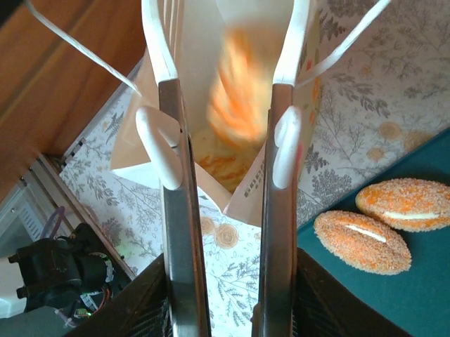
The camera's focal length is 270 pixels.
Determine whether the gripper fingers lie to the left or right of the crumb-coated roll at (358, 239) in image coordinates.
[A] right
[B] left
=> B
which way sideways does the teal tray at (413, 298) need to go in the picture to line up with the gripper?
[A] left
[B] right
=> A
Should the gripper go up or down in the frame to approach the teal tray at (413, 298)?
[A] up
[B] down
=> B
